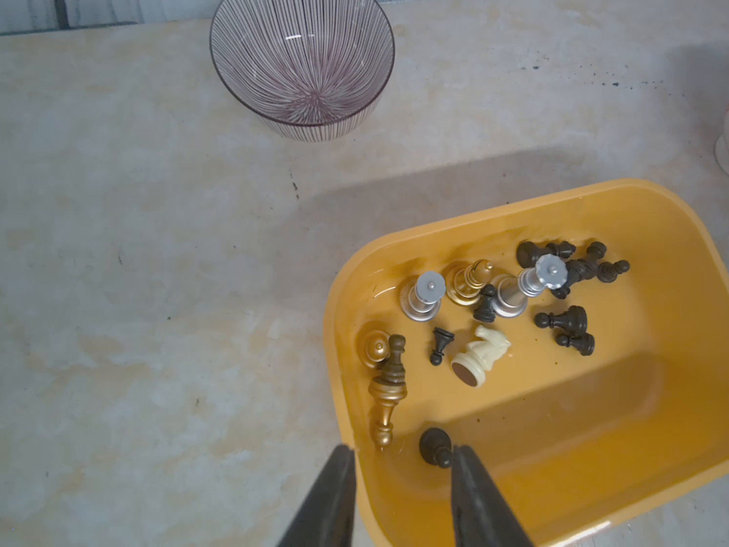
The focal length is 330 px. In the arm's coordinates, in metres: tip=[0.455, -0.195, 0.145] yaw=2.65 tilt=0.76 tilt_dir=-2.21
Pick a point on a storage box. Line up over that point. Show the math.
Storage box: pixel (649, 418)
Where the gripper would land: (365, 405)
Gap right in the image ≈ 0.202 m
Gap up in the image ≈ -0.010 m
Image right, in the arm's axes = (cos(yaw), sin(yaw)) = (cos(2.65), sin(2.65)) = (-0.882, 0.472)
Image up, in the arm's axes = (-sin(yaw), cos(yaw)) = (-0.472, -0.882)
Move = gap right × image right + gap up × image up = 0.202 × (-0.882, 0.472) + (-0.010) × (-0.472, -0.882) = (-0.173, 0.104) m
Target = tip + move = (0.455, -0.195) + (-0.173, 0.104) = (0.282, -0.091) m
Length of the move = √((-0.173)² + 0.104²) = 0.202 m
Lined up to begin with (within 0.02 m)? 0.202 ≥ 0.02, so no
